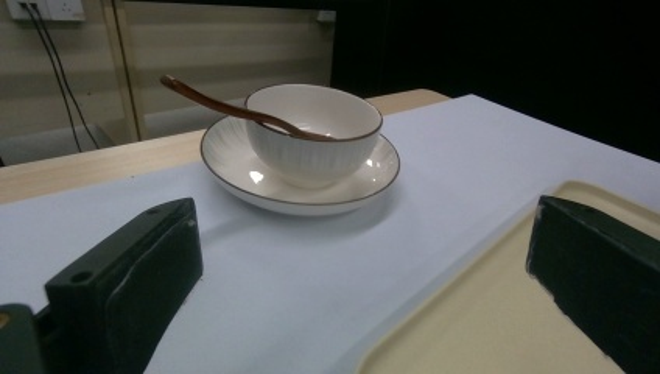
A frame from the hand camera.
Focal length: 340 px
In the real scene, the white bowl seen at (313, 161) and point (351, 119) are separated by 9 centimetres, point to point.
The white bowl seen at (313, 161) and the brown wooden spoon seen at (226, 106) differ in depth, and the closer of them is the brown wooden spoon.
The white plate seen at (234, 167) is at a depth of 31 centimetres.
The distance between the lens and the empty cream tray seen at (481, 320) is 21 centimetres.
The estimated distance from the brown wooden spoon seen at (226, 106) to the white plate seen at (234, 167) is 10 centimetres.
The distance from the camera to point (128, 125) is 135 centimetres.
